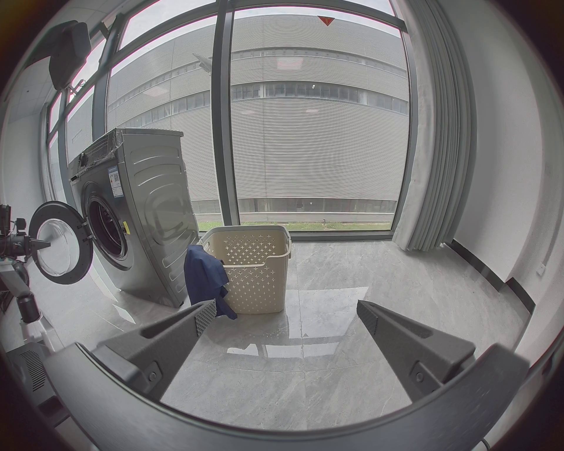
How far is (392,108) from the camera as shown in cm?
85.1

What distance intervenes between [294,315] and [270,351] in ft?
0.66

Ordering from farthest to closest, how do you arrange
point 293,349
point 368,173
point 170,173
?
point 368,173 > point 170,173 > point 293,349

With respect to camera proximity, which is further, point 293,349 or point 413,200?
point 413,200

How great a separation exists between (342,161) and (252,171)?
2.291 ft

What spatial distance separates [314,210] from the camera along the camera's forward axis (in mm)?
1245

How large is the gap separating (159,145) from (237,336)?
89.2 centimetres

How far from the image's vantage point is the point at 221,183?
38.95 inches

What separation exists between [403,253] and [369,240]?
0.32 metres

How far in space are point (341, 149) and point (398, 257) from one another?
3.116ft

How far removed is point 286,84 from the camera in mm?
832

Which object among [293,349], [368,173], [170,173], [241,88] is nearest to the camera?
[293,349]

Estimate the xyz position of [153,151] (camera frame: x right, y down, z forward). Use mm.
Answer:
(-530, -300, 468)

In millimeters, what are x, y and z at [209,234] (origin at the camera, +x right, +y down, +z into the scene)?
(-343, 45, 675)

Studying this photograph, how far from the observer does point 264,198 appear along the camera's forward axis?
120.6 cm

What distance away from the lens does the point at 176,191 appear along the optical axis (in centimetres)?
65.8

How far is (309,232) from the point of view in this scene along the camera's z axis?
4.271 ft

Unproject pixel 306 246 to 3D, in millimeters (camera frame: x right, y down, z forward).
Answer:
(192, 172, 1201)

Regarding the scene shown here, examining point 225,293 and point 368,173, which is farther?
point 368,173

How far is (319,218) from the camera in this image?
127.6cm

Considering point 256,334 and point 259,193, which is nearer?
point 256,334

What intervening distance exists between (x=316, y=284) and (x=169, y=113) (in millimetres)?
1627

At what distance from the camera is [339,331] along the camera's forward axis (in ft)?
1.85
